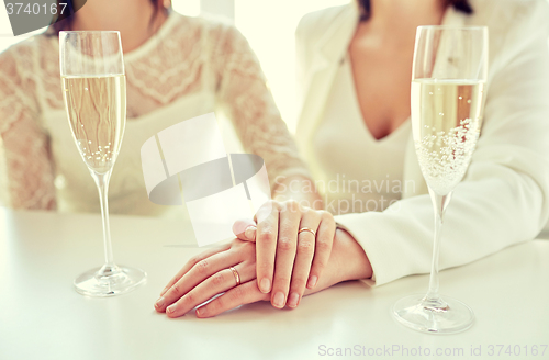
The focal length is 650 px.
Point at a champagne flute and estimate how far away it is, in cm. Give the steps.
Position in the image: (445, 147)
Edge pixels: (432, 332), (454, 26)
Span in the image = sqrt((454 - 432)^2 + (332 - 26)^2) = 307 px
True span: about 22.0 cm
Depth = focal length * true span / span in the image = 650 * 22.0 / 307 = 46.6 cm
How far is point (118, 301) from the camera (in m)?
0.536
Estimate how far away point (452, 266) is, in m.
0.608
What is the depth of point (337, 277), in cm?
55.5
